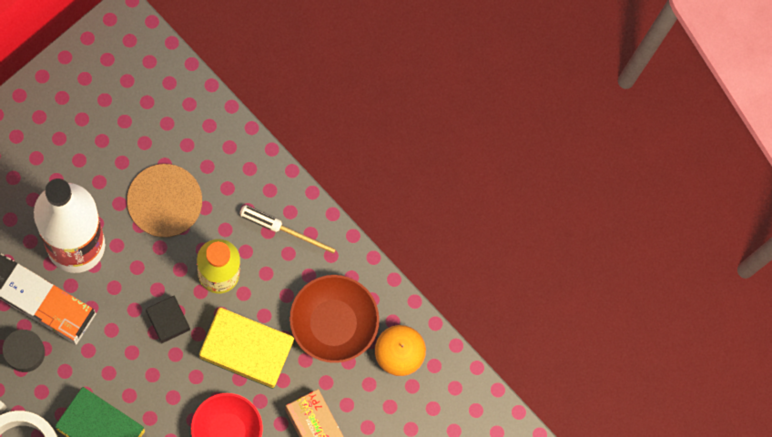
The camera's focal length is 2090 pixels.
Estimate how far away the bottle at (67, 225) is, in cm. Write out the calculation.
Real span ≈ 7.3 cm
Edge pixels: (41, 236), (96, 214)
Span in pixels = sqrt((96 - 41)^2 + (236 - 214)^2) = 59 px
Depth = focal length * real span / span in pixels = 2090 * 7.3 / 59 = 258.6 cm
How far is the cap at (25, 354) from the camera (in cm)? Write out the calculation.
Real span ≈ 5.5 cm
Edge pixels: (14, 331), (33, 370)
Span in pixels = sqrt((33 - 14)^2 + (370 - 331)^2) = 43 px
Depth = focal length * real span / span in pixels = 2090 * 5.5 / 43 = 267.3 cm
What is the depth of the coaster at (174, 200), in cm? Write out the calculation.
Real span ≈ 9.7 cm
Edge pixels: (127, 200), (201, 200)
Span in pixels = 201 - 127 = 74 px
Depth = focal length * real span / span in pixels = 2090 * 9.7 / 74 = 274.0 cm
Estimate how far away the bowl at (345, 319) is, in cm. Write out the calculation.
Real span ≈ 11.4 cm
Edge pixels: (290, 319), (378, 319)
Span in pixels = 378 - 290 = 88 px
Depth = focal length * real span / span in pixels = 2090 * 11.4 / 88 = 270.8 cm
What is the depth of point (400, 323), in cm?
275.0
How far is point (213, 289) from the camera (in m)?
2.719
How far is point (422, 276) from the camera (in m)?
3.469
